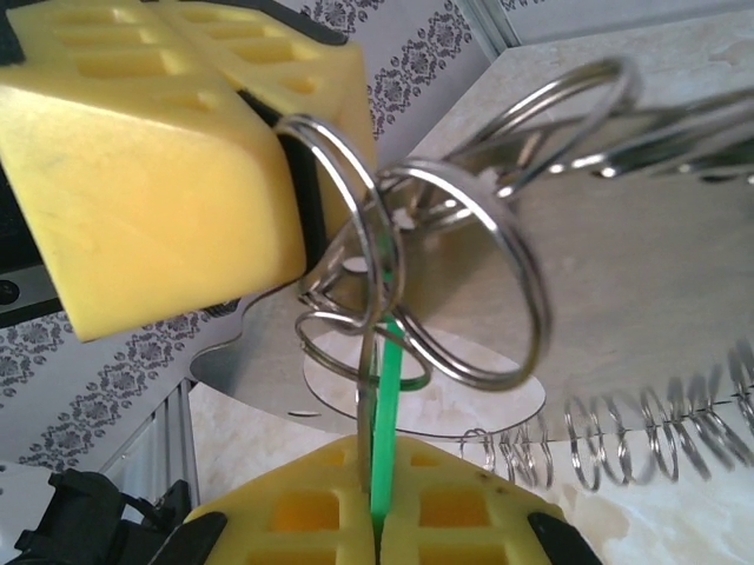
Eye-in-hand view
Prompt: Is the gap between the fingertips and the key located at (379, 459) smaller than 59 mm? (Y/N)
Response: Y

